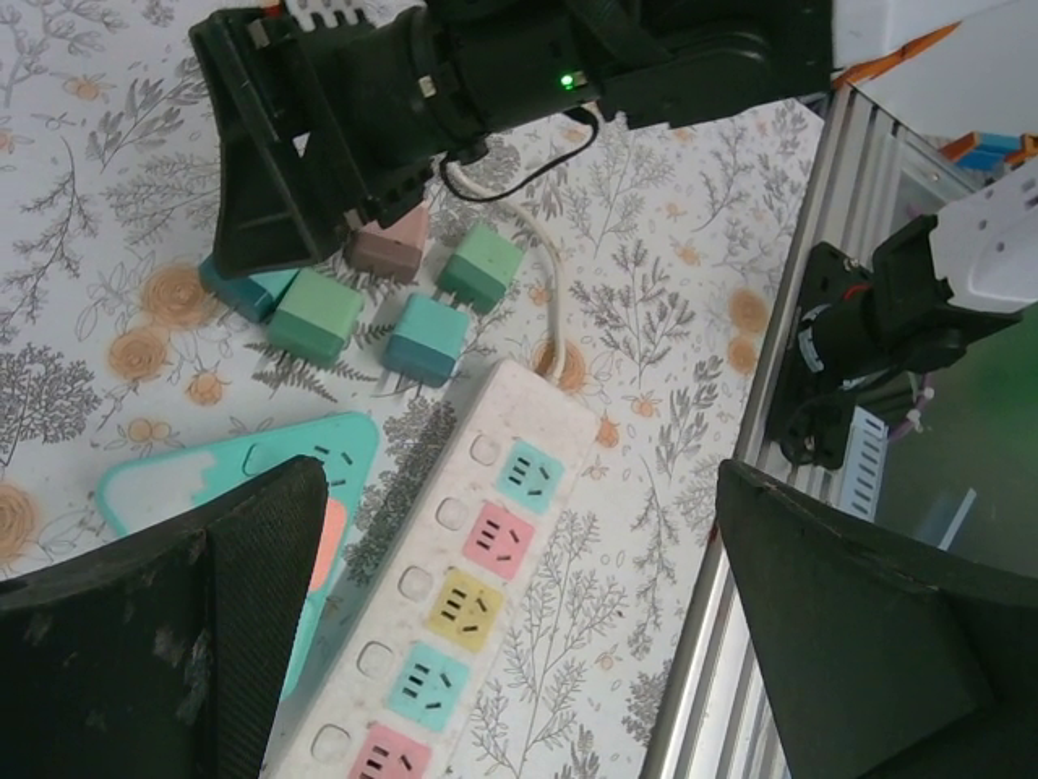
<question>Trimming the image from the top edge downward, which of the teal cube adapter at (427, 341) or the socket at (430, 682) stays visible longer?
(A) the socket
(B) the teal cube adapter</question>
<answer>A</answer>
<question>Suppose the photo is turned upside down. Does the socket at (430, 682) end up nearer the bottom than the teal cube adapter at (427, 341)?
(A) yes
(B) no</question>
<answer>B</answer>
